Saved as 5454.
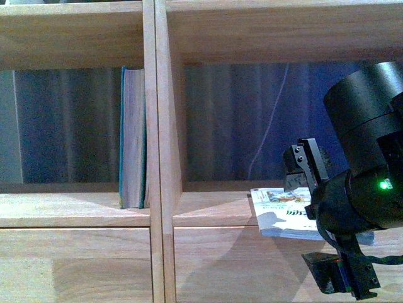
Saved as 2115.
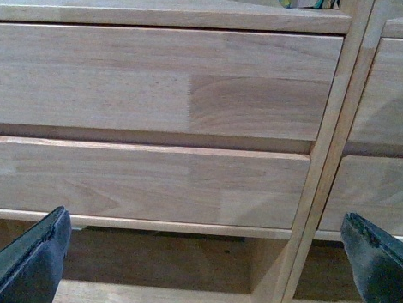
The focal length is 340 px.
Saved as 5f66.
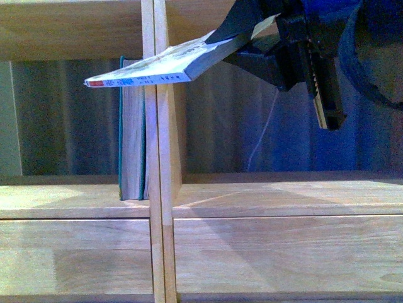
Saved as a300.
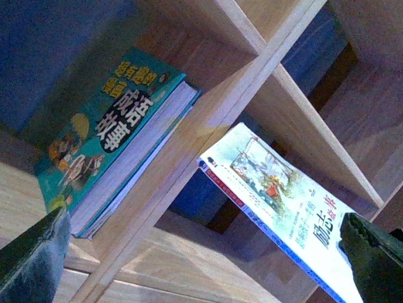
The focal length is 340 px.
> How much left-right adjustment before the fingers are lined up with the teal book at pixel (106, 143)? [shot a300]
left: 9.5 centimetres
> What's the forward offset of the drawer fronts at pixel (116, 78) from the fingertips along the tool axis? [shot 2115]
31.4 centimetres
